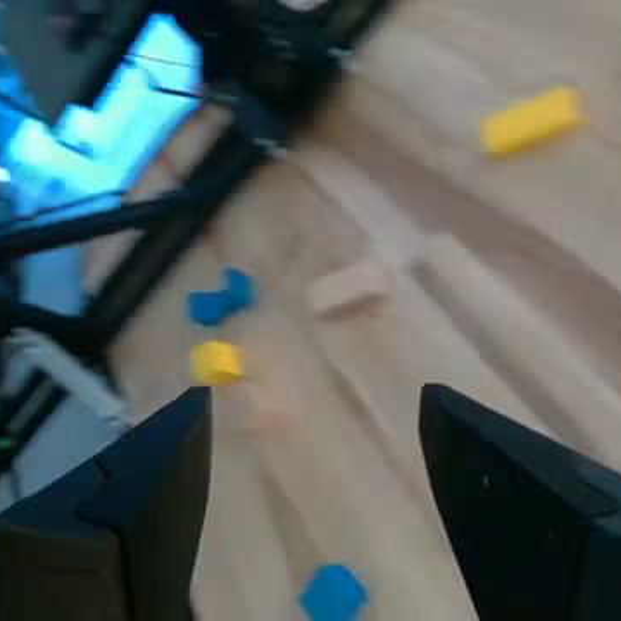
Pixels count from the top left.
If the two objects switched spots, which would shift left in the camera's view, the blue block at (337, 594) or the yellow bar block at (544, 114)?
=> the yellow bar block
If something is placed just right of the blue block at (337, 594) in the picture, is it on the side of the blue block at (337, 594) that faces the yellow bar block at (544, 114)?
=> yes
